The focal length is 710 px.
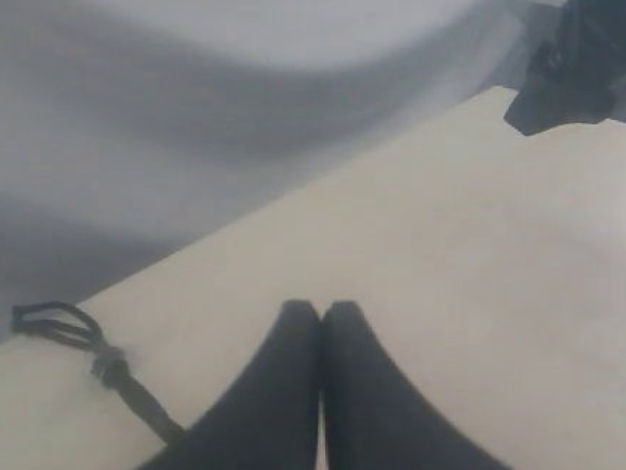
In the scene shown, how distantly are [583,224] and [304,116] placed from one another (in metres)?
0.506

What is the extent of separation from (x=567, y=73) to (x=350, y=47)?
768 mm

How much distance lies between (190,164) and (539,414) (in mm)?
619

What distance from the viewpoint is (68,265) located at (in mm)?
951

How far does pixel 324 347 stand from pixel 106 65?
2.827 ft

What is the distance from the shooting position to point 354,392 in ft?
0.281

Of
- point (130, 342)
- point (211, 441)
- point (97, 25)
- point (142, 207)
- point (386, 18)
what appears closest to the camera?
point (211, 441)

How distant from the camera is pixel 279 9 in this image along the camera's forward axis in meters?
1.035

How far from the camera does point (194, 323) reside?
0.736m

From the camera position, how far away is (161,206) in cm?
102.3

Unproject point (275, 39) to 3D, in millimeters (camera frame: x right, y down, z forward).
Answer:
(-57, -293, 1049)

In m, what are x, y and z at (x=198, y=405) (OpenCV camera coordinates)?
(-0.100, 0.148, 0.641)

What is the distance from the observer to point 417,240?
32.04 inches

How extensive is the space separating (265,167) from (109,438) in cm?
59.5

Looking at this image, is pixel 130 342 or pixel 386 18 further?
pixel 386 18

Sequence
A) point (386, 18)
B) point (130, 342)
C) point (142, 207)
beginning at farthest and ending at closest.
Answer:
point (386, 18)
point (142, 207)
point (130, 342)

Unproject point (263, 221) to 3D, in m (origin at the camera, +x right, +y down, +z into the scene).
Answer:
(-0.061, -0.016, 0.884)

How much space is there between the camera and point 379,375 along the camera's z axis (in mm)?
90

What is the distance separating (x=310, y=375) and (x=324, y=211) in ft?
2.624

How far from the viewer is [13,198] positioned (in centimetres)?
87.1

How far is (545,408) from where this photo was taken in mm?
596

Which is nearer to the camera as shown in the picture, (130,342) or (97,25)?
(130,342)

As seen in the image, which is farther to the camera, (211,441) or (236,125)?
(236,125)
